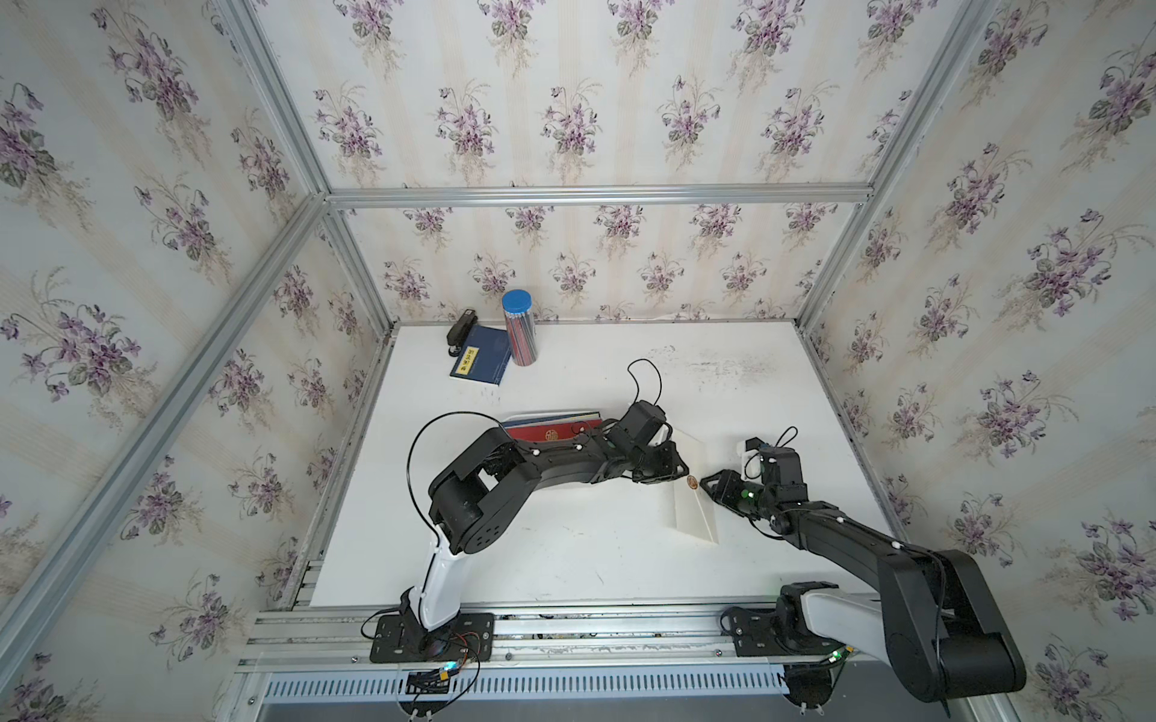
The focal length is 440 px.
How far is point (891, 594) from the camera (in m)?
0.450
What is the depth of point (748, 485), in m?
0.805
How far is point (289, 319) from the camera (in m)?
0.879
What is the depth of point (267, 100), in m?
0.795
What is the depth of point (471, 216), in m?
1.030
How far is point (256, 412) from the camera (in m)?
0.789
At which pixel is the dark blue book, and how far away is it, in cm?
(486, 352), 115.4 cm
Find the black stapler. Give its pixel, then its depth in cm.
(458, 333), 114.6 cm
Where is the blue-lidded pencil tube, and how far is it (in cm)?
(518, 306), 99.7 cm
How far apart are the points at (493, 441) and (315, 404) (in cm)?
62.8
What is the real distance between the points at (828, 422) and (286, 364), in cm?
119.9
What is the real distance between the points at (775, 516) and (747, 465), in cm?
14.1
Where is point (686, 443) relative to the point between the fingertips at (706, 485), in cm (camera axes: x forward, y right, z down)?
6.5, -2.6, -7.6
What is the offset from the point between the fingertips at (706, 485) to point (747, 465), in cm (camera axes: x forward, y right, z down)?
-10.4, 4.6, -6.6
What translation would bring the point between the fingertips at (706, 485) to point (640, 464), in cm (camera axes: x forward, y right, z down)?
-13.3, -15.6, -7.4
